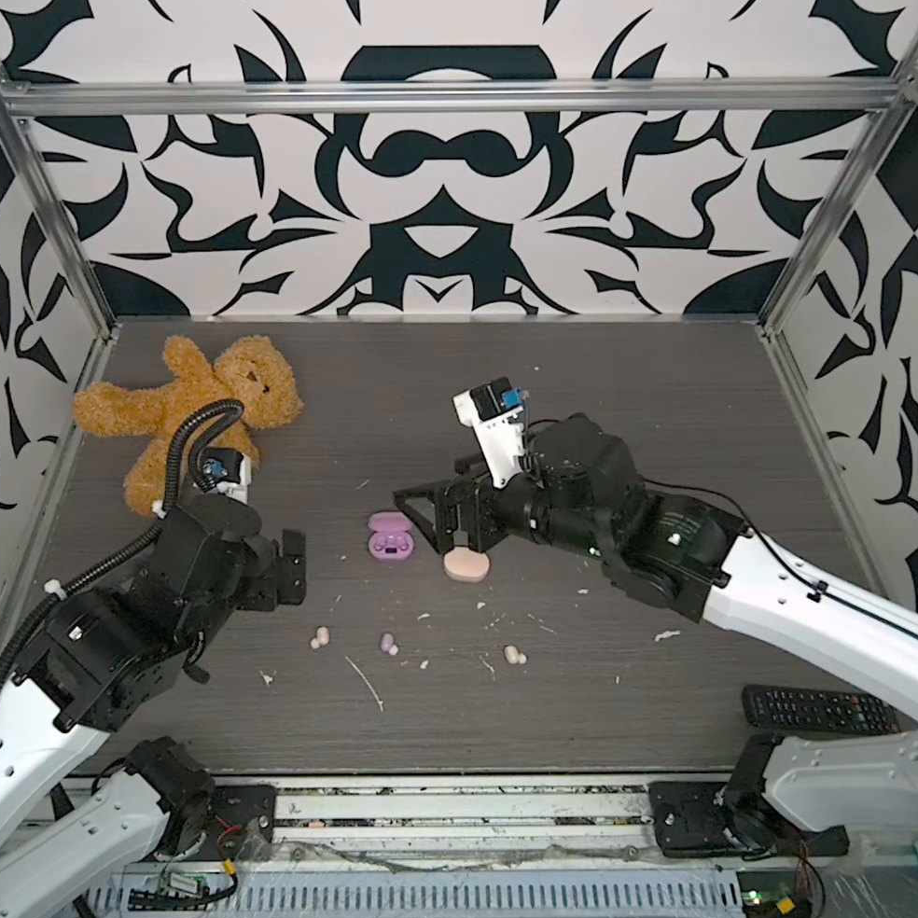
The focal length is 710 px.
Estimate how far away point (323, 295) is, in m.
1.255
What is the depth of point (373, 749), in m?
0.807
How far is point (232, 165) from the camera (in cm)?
106.0
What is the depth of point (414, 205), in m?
1.119
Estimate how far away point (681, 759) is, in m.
0.801
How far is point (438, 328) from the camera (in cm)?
127.4
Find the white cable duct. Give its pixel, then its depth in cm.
(261, 891), 71.7 cm
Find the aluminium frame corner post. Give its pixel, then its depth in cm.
(821, 238), 112.8 cm
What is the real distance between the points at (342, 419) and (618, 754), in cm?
58.6
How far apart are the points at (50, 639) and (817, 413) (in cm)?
117.0
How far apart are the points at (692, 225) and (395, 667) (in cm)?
82.8
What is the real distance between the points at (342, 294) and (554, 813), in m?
0.843
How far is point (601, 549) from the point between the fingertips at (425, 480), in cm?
21.6
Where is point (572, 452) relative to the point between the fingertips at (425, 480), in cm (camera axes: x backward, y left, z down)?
18.5, -10.5, -4.3
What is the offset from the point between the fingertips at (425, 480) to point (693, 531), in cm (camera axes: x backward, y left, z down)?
18.6, -19.5, 1.5
